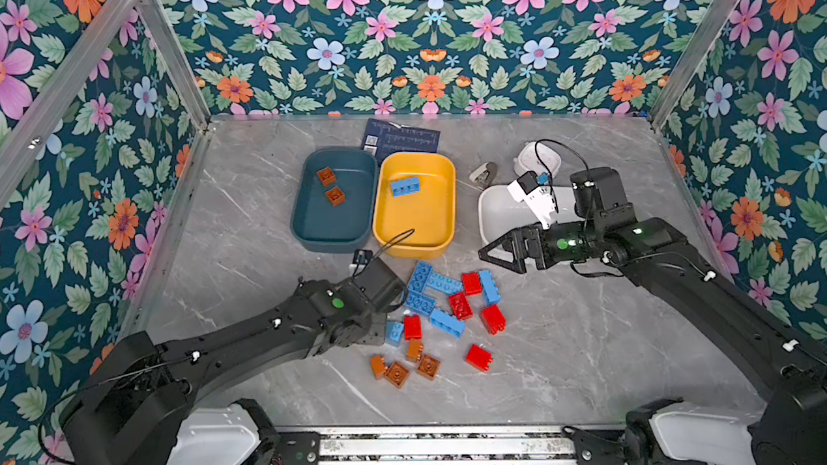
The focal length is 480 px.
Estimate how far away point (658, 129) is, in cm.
125.7
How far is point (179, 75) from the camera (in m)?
1.130
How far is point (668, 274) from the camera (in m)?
0.546
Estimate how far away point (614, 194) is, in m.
0.646
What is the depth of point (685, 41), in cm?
108.5
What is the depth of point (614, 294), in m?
0.927
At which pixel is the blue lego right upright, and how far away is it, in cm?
(491, 289), 90.3 cm
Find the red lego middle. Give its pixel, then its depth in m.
(461, 308), 0.899 m
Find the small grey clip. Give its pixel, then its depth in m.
(484, 174), 1.078 m
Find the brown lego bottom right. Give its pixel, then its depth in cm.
(427, 367), 83.8 cm
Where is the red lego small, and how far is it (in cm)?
(413, 322), 86.9 cm
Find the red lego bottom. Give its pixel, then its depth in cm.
(477, 355), 84.7 cm
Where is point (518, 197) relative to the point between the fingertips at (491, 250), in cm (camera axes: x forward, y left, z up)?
-4.0, -3.5, 9.0
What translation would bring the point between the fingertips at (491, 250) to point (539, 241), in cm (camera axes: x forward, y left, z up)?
-9.3, -5.4, 3.0
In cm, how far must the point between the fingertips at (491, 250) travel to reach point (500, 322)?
17.9
